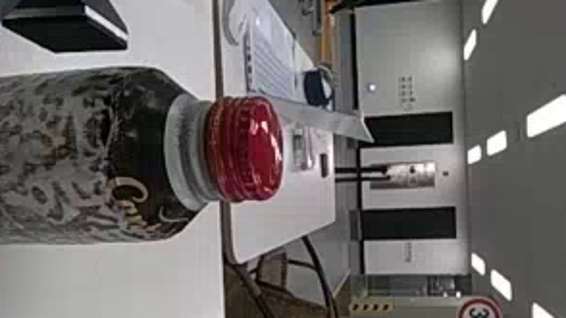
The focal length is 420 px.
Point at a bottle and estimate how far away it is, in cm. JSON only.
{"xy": [114, 153], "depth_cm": 13.2}
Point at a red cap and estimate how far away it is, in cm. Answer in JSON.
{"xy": [245, 133], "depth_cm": 14.2}
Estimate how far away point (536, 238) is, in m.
4.653
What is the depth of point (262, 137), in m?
0.149
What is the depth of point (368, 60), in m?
7.780
